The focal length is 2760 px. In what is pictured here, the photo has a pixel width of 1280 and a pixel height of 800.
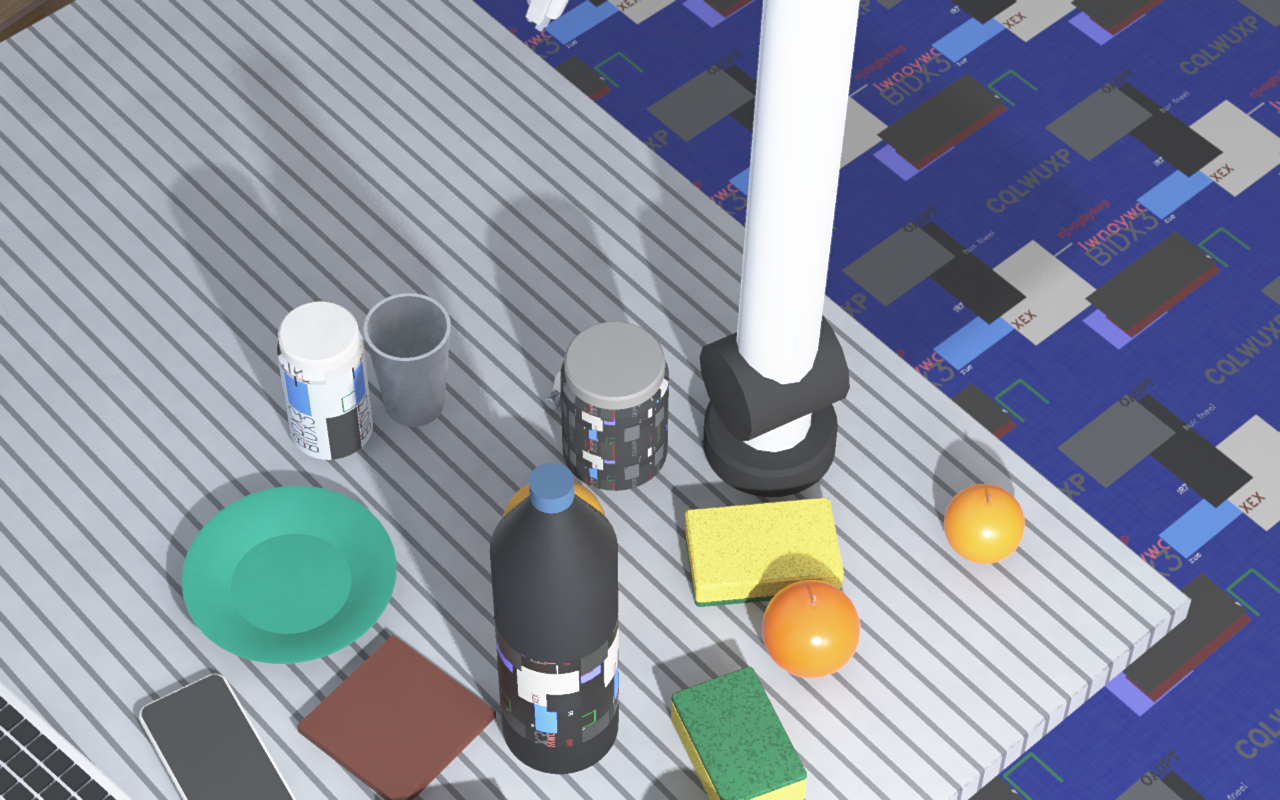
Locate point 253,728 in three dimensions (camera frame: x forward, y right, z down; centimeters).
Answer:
(206.3, -28.9, 24.5)

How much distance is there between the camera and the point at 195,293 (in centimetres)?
232.9

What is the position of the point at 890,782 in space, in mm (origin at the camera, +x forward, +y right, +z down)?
(2046, 186, 283)

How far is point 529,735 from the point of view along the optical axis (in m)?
2.014

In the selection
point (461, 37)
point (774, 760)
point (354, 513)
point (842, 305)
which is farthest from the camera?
point (842, 305)

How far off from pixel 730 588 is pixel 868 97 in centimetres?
159.2

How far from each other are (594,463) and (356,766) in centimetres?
31.1

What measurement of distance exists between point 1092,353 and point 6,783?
1698 mm

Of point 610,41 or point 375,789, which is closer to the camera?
point 375,789

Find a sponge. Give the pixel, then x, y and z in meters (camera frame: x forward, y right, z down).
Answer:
[760,549], at (2.138, 0.093, 0.116)

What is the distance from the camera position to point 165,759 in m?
2.046

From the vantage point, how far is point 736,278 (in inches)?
92.19

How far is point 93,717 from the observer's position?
2.077 metres

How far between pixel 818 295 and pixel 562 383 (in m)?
0.224

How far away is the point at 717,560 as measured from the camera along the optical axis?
2.131 metres

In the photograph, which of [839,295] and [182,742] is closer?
[182,742]

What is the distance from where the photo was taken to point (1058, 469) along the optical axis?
3238mm

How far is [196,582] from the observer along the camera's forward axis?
213.3cm
